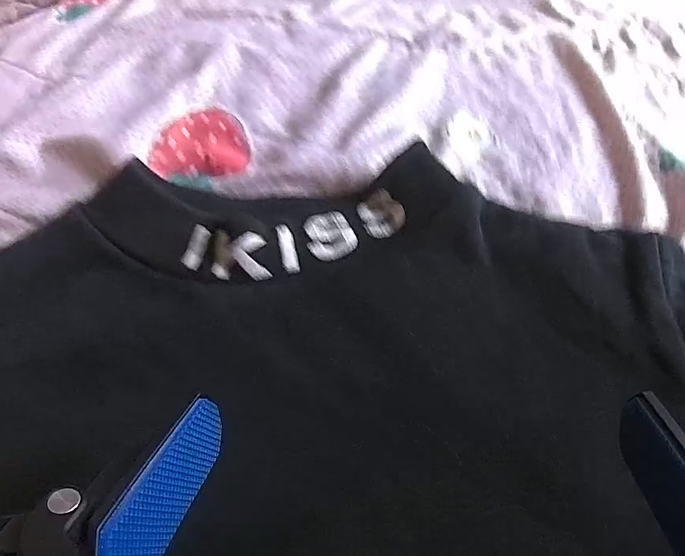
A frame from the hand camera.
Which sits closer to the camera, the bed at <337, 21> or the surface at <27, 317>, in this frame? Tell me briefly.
The surface at <27, 317>, I think.
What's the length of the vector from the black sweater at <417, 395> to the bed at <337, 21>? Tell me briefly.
Around 27.5 cm.
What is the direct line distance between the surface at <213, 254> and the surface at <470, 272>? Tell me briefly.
roughly 10.4 cm
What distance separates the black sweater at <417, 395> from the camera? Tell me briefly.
The camera is 16.7 cm from the black sweater at <417, 395>.
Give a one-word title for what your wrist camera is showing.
Clothing
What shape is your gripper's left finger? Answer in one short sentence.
It is long and narrow, tapering towards its tip.
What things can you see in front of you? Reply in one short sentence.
I can see a black top with lettering on its collar, a pale pink blanket with a strawberry print, and my gripper's two fingers.
